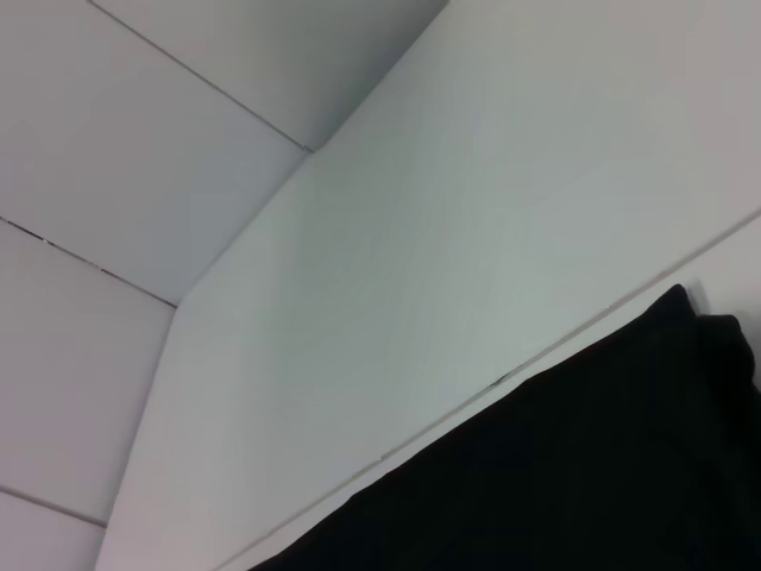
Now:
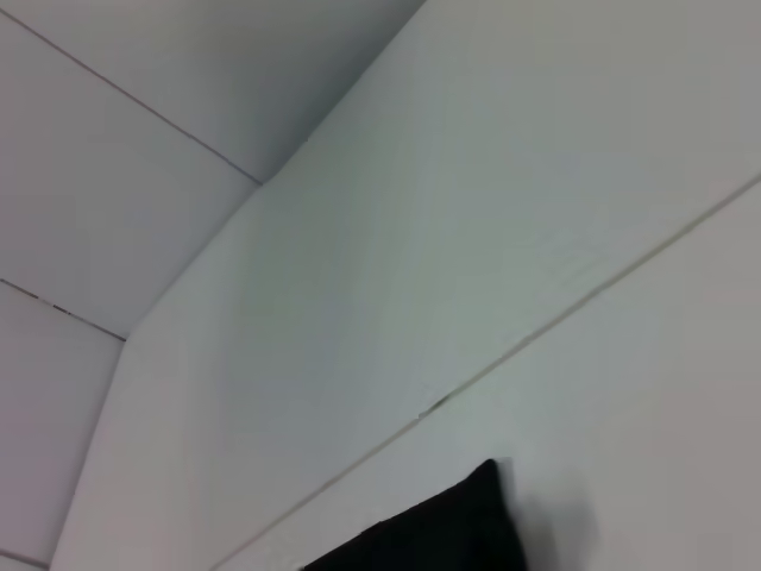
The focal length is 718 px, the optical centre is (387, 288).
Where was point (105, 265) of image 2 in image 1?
[158, 232]
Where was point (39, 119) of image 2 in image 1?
[96, 87]
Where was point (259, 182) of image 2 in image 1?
[311, 150]
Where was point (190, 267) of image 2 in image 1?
[241, 235]
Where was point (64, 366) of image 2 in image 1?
[119, 330]
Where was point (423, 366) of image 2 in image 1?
[485, 343]
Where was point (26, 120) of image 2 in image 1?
[83, 88]
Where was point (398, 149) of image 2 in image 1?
[456, 119]
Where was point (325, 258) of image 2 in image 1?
[379, 230]
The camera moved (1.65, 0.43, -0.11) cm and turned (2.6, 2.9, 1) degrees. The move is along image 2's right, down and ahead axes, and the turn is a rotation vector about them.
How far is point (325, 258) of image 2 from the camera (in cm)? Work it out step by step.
Same point in image 1: (379, 230)
Lens distortion: small
Corrected for the turn = (379, 230) rotated by (-2.6, -2.9, -1) degrees = (342, 263)
Disparity in x = 342 - 325 = 17 px
Pixels from centre = 342 - 387 = -45 px
Depth = (focal length * move right - pixels from centre * move ahead) / disparity = (718 * 1.65 - (-45) * (-0.11)) / 17 = (1184.7 - 4.95) / 17 = 1179.75 / 17 = 69.4 cm
